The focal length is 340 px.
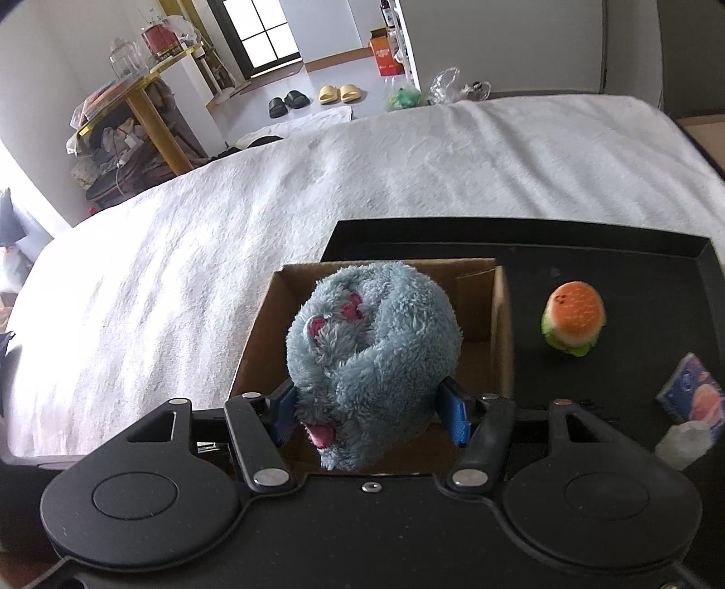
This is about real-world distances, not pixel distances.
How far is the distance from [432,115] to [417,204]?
0.206 meters

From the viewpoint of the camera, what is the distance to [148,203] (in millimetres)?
574

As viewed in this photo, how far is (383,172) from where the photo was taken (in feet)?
1.346

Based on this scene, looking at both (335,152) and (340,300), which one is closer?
(340,300)

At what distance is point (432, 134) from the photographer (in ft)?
1.415

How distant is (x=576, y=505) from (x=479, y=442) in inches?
1.12

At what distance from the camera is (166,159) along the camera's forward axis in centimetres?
90.7

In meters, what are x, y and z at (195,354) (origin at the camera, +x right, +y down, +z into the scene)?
(-0.184, 0.060, 0.314)

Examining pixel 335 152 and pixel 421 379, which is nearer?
pixel 421 379

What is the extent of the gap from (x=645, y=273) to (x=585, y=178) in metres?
0.146

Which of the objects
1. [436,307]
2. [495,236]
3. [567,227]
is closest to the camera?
[436,307]

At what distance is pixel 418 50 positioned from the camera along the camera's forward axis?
102.6 centimetres

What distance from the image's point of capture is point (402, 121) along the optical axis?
467mm

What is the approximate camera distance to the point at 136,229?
0.533 metres

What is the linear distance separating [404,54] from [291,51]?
1.561 m

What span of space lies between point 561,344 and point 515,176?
0.222 metres

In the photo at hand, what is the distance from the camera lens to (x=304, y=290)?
0.701ft

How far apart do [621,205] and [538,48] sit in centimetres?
119.0

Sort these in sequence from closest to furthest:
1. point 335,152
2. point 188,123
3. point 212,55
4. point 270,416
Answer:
1. point 270,416
2. point 335,152
3. point 188,123
4. point 212,55

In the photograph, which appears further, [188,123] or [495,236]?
[188,123]

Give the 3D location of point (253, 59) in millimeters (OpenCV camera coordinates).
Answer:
(-1019, -2064, 2262)

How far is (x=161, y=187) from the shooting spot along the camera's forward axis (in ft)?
1.938

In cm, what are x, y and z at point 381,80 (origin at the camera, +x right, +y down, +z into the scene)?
(5.7, -117.9, 156.5)
